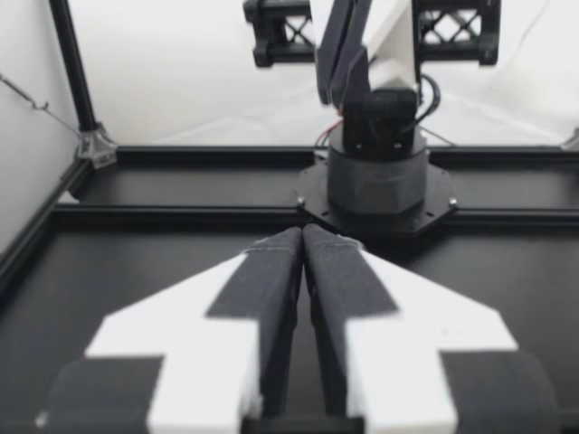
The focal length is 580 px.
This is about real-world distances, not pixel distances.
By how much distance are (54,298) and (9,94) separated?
21.9cm

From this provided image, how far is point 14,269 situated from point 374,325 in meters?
0.621

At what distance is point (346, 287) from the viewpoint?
0.267 ft

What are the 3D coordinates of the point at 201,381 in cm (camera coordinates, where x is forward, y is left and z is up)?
(5.7, 1.0, -1.7)

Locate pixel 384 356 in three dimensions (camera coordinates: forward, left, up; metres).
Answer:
(0.061, -0.008, -0.015)

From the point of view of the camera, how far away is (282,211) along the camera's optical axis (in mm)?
666

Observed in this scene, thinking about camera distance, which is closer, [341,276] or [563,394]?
[341,276]

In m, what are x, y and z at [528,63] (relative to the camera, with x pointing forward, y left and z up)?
(0.805, -0.309, 0.209)

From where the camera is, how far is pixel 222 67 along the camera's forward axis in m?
0.794

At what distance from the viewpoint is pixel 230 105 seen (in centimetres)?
82.6

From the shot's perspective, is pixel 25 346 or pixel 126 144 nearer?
pixel 25 346

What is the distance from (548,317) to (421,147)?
0.209 metres

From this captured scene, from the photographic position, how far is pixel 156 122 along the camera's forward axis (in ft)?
2.702

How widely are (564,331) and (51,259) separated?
0.528 meters

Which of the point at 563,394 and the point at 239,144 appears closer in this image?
the point at 563,394

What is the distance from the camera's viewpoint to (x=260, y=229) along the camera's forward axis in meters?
0.665

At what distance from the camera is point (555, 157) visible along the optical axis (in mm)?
760

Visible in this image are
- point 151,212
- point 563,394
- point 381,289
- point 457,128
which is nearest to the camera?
point 381,289

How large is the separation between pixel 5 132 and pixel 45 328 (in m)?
0.209

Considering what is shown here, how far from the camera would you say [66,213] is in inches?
25.84

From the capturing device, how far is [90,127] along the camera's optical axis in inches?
28.68

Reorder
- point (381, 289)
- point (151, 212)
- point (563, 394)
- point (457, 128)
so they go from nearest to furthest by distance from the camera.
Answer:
point (381, 289)
point (563, 394)
point (151, 212)
point (457, 128)

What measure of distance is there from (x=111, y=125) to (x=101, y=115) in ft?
0.062
